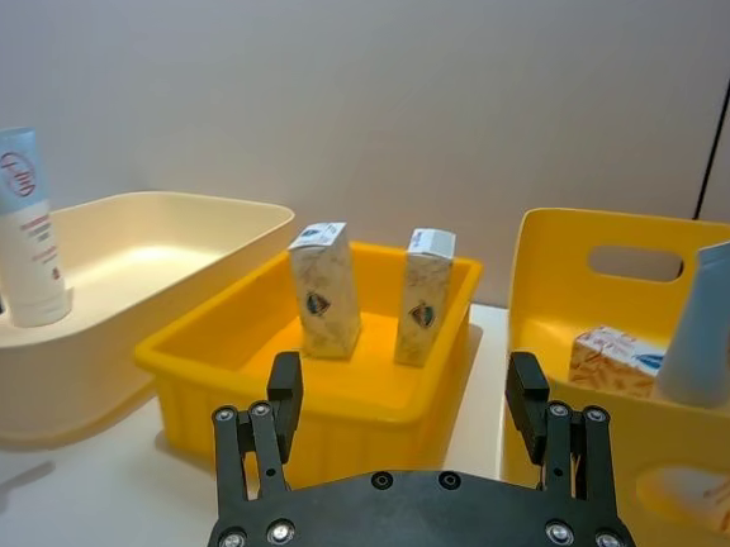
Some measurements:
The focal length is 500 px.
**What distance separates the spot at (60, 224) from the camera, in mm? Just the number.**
546

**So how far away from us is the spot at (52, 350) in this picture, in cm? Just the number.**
29.7

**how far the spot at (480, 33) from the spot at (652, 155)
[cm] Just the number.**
18.4

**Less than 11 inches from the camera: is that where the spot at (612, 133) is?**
No.

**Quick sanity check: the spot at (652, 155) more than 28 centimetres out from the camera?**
Yes.

